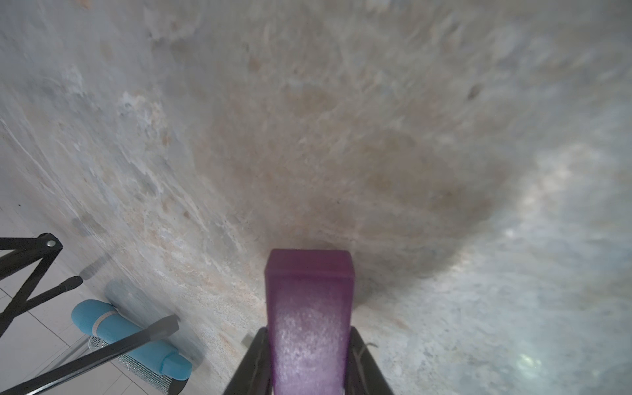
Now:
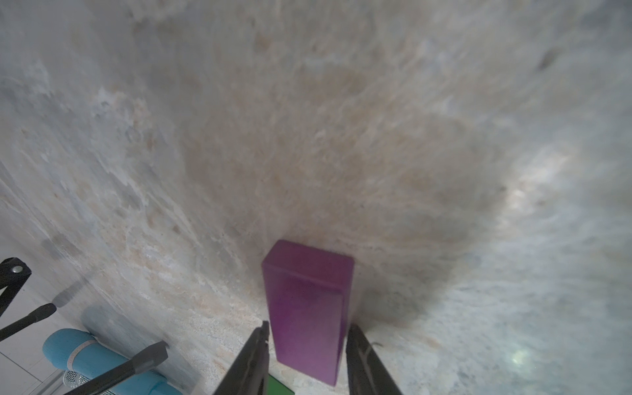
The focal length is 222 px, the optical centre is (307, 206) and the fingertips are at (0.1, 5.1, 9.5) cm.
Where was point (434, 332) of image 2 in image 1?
[402, 314]
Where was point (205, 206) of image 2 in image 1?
[211, 195]
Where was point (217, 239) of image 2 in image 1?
[221, 225]
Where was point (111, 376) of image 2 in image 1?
[127, 342]
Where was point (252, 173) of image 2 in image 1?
[249, 170]
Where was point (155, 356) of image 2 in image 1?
[168, 328]
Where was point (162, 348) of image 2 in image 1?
[174, 321]
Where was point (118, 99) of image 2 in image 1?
[138, 102]
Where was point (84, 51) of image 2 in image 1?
[112, 61]
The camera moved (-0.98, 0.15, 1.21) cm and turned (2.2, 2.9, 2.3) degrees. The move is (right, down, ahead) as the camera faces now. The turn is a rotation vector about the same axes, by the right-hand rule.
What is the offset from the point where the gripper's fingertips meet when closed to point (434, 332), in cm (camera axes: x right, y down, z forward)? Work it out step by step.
In image 1: (402, 314)
Lens distortion: small
Without the rotation = (402, 314) rotated by (-2.2, -2.9, -2.3) degrees = (395, 319)
Disparity in x = 395 − 434 = -39 px
Pixels from centre = 395 − 307 = 88 px
Depth = (focal length × move right − pixels from centre × move ahead) ÷ disparity = (222 × (-0.98) − 88 × 1.21) ÷ (-39) = (-217.56 − 106.48) ÷ (-39) = -324.04 ÷ (-39) = 8.3 cm
Right of the camera ≈ 4.8 cm
Down from the camera ≈ 4.4 cm
From the fingertips = (right, down, depth) − fingertips = (4.8, 4.4, 8.3) − (0.1, 5.1, 9.5) = (4.7, -0.7, -1.2) cm
Is that point where the fingertips would close? maybe
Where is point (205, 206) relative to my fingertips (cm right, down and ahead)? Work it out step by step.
In image 1: (211, 195)
Lens distortion: small
Without the rotation = (211, 195) rotated by (-2.2, -2.9, -2.3) degrees = (197, 208)
Disparity in x = 197 − 205 = -8 px, too small to triangulate
Estimated depth ≈ 9.5 cm
Right of the camera = (x − centre x) × depth ÷ focal length = (205 − 307) × 9.5 ÷ 222 = -4.4 cm
Down from the camera = (y − centre y) × depth ÷ focal length = (206 − 206) × 9.5 ÷ 222 = 0.0 cm
From the fingertips = (right, down, depth) − fingertips = (-4.4, 0.0, 9.5) − (0.1, 5.1, 9.5) = (-4.5, -5.1, 0.0) cm
Is that point where the fingertips would close? no
